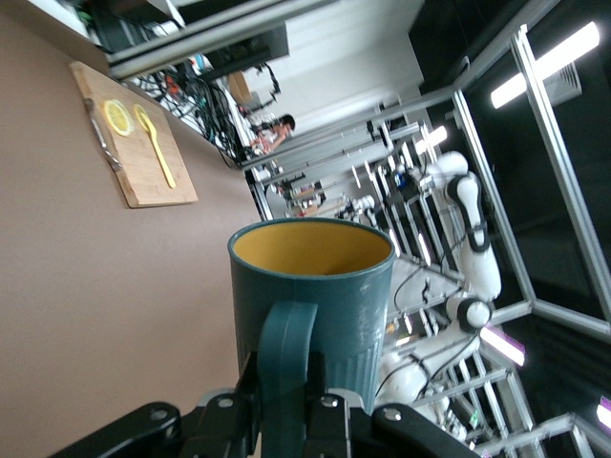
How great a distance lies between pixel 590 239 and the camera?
1.329 meters

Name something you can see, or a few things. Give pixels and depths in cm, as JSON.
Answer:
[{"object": "cup", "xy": [325, 286], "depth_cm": 14.2}, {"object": "handle", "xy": [284, 358], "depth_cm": 12.8}]

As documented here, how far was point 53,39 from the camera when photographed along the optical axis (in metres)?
0.542

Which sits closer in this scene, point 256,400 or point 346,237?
point 256,400

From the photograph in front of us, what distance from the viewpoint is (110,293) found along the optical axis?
0.463 m

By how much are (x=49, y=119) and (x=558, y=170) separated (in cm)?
148.9

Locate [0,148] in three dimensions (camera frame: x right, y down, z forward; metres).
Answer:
(-0.313, -0.086, 0.373)

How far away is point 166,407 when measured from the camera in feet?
0.369

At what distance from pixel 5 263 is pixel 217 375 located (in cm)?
44.4

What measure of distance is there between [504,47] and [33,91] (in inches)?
58.05

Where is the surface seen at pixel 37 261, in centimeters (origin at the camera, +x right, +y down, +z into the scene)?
(-27.0, 2.9, 36.6)

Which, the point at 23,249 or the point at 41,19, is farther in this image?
the point at 41,19

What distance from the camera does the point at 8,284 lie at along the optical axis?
1.062 ft

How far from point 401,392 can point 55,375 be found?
1002mm

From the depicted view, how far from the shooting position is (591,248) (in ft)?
4.380

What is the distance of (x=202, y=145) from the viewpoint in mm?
1234

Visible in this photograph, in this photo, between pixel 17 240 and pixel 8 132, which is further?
pixel 8 132

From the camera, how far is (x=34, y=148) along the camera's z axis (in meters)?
0.421
